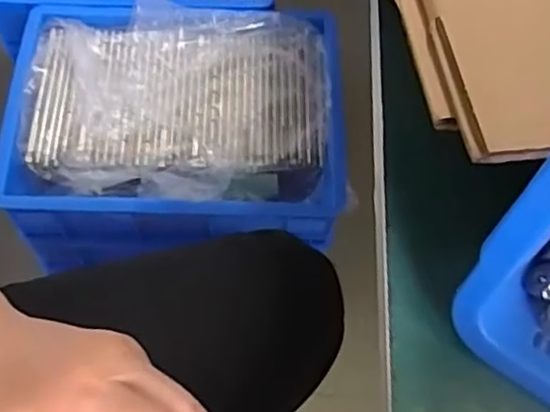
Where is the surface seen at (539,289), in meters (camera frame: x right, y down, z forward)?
(0.139, 0.044, 0.355)

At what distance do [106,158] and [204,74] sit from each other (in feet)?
0.561

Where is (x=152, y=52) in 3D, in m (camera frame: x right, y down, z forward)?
(-0.159, -0.199, 0.846)

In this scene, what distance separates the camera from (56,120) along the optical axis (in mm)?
794

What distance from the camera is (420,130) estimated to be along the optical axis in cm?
49.0

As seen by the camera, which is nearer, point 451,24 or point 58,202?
point 451,24

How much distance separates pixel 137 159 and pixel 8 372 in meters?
0.533

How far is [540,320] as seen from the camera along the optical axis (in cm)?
35.3

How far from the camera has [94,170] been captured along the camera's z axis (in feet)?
2.513

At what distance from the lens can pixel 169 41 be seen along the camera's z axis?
2.781 ft

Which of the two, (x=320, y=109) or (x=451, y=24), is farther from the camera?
(x=320, y=109)

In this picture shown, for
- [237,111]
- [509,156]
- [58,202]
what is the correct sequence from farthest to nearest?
[237,111], [58,202], [509,156]

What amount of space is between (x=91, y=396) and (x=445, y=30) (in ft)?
0.869

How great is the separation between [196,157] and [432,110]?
0.461m

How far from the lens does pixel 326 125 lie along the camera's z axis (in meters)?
0.805

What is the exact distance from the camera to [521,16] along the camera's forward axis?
378 mm

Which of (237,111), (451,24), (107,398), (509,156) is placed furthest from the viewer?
(237,111)

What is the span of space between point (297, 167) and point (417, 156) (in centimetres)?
31.3

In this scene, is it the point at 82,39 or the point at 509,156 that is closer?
the point at 509,156

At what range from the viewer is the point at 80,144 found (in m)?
0.779

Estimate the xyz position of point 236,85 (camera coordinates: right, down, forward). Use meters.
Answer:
(-0.050, -0.152, 0.830)

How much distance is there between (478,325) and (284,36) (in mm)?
594

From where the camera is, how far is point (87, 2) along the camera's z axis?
0.870 m
